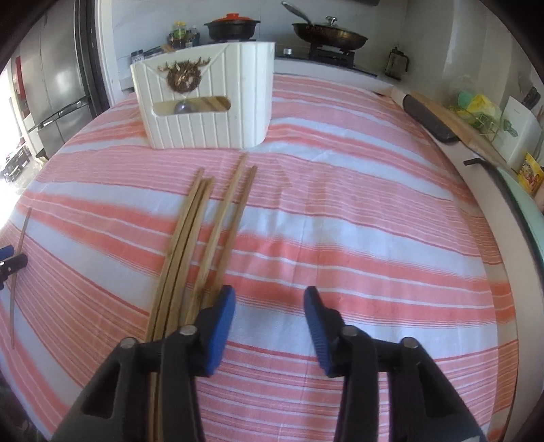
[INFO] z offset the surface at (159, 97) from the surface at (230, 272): 3.1 cm
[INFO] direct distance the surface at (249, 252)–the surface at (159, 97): 19.6 cm
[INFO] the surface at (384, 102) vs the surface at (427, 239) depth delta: 27.2 cm
